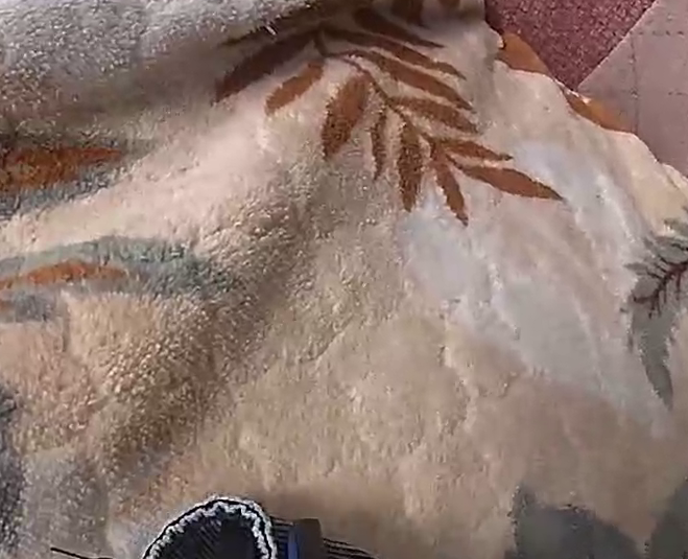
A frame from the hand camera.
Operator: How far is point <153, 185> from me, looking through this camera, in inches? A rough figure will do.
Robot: 5 inches
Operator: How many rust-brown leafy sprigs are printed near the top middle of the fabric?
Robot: There is one rust-brown leafy sprig there.
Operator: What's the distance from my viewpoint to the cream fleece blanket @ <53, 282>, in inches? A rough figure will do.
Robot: 4 inches
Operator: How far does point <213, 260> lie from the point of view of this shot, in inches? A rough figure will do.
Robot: 5 inches
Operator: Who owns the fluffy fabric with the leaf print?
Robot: I can't tell from the photo who owns it.
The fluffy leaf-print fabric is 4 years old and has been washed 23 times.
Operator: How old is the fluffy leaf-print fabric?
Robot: 4 years old.
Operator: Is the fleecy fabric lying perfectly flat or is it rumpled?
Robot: It is rumpled, with soft folds on the left side.
